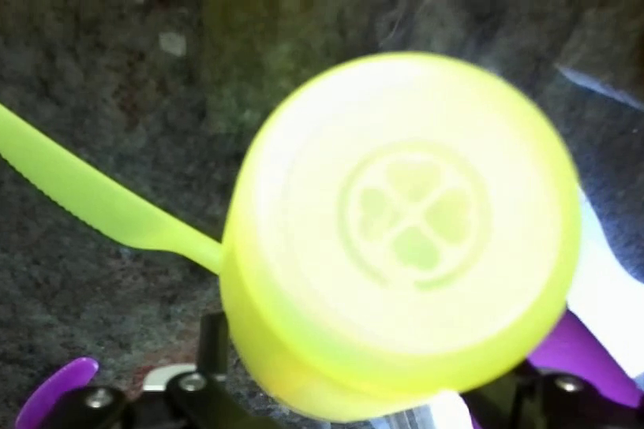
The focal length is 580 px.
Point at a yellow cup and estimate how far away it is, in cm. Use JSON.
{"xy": [398, 261], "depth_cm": 9.0}
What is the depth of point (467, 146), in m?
0.091
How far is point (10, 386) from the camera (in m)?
0.275
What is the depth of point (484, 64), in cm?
17.3
